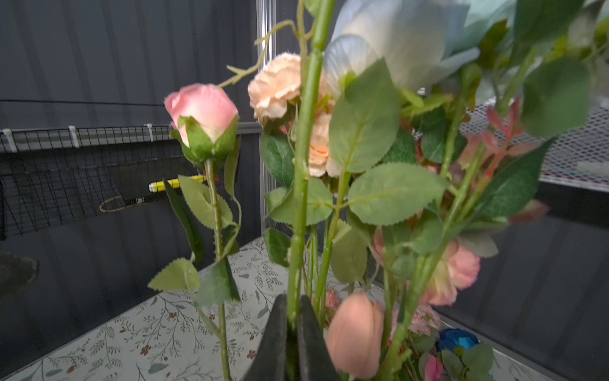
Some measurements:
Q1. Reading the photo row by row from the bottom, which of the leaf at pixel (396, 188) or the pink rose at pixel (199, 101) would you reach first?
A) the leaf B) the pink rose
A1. A

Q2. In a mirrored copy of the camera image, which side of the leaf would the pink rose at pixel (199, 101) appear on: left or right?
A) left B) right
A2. B

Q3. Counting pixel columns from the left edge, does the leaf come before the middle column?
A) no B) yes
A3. A

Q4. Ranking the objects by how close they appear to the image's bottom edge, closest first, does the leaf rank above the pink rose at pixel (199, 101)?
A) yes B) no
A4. A

